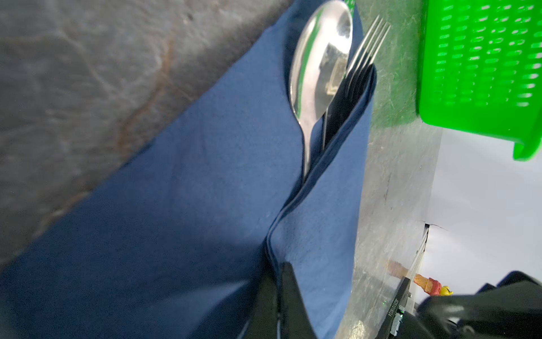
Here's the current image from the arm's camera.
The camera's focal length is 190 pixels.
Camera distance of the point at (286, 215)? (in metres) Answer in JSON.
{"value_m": 0.091}
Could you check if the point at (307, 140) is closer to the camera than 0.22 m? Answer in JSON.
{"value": true}
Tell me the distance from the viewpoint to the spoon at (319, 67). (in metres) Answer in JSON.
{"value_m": 0.078}
